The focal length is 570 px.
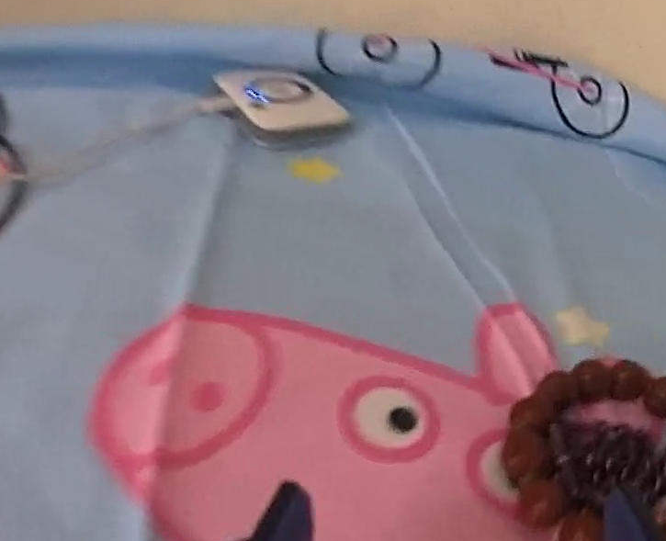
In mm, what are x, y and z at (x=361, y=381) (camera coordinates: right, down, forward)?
(10, 39, 197)

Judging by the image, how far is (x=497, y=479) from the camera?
0.561ft

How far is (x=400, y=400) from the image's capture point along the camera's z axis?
0.192 metres

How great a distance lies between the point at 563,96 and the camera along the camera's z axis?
370mm

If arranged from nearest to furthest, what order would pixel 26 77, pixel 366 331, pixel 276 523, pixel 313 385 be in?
1. pixel 276 523
2. pixel 313 385
3. pixel 366 331
4. pixel 26 77

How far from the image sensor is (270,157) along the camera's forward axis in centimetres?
30.4

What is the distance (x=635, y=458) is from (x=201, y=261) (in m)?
0.185

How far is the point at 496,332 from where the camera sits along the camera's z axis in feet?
0.732

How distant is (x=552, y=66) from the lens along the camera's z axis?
14.49 inches

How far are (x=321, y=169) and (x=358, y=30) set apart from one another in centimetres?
14.4

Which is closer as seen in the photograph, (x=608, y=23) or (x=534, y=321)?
(x=534, y=321)

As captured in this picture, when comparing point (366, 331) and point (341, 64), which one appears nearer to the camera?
point (366, 331)

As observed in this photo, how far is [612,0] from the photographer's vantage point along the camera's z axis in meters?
0.354

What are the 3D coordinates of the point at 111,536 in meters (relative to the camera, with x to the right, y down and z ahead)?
(-0.068, 0.073, 0.143)

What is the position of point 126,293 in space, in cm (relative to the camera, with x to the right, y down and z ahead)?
(-8.3, 0.7, 21.7)

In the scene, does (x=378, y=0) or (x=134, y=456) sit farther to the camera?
(x=378, y=0)

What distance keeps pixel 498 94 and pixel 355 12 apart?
116 mm

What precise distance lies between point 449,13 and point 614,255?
0.213 meters

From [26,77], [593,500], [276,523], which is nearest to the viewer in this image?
[276,523]

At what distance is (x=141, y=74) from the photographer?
35.6cm

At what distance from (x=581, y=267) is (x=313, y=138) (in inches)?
6.51

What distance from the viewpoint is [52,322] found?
0.202 metres

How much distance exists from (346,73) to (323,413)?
0.249 meters
